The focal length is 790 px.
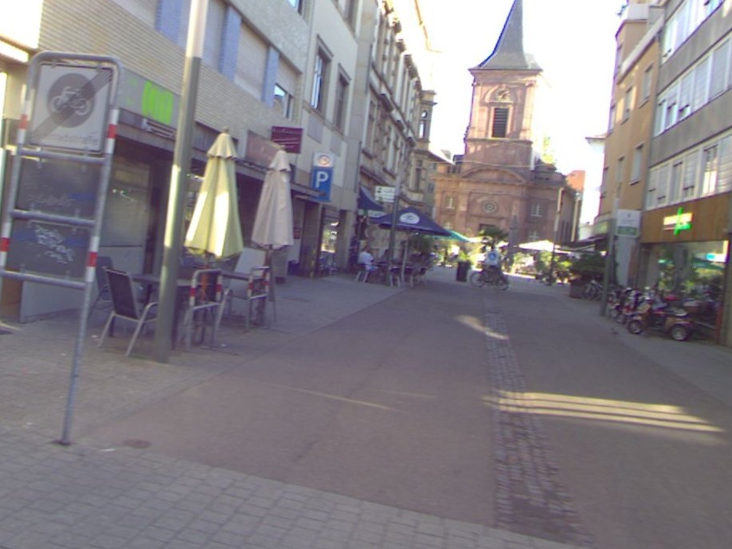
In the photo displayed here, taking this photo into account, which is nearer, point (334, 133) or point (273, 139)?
point (273, 139)

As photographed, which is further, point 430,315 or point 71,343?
point 430,315

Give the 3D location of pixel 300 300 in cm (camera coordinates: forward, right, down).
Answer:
(1875, -159, 59)

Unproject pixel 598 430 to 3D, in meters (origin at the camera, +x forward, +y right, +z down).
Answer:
(8.64, 2.29, 1.51)

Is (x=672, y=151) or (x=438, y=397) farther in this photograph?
(x=672, y=151)

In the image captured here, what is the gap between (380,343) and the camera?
13017 mm

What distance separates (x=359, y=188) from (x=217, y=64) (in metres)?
19.8

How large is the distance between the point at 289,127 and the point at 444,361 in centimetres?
1104

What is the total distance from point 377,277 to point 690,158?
10982 mm

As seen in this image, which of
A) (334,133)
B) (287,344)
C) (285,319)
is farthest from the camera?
(334,133)

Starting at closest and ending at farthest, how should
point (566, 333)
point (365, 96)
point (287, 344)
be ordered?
point (287, 344) → point (566, 333) → point (365, 96)

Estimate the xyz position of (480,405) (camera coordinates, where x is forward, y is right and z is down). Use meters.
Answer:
(8.98, 1.19, 1.35)

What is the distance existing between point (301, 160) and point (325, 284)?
4.73 metres

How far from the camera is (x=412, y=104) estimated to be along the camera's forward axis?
53.2 m

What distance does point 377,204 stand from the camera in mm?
37923

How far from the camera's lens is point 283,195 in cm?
1230

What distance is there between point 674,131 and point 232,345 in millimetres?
23475

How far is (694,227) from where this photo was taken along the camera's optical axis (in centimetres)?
2542

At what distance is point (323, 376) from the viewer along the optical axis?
9.18 meters

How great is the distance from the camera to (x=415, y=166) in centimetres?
6046

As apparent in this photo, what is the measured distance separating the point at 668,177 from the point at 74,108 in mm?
27768

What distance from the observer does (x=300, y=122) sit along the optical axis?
74.0ft

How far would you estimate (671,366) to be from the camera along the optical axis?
16.3 m
